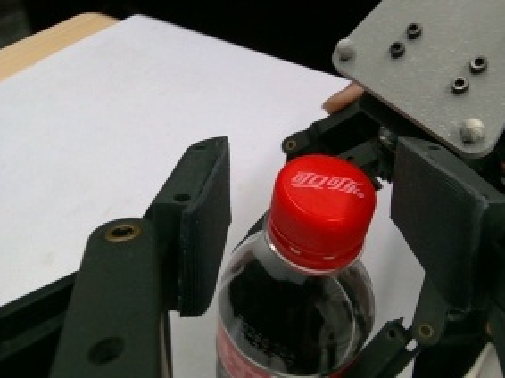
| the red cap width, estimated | 2.9 centimetres |
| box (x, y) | not found |
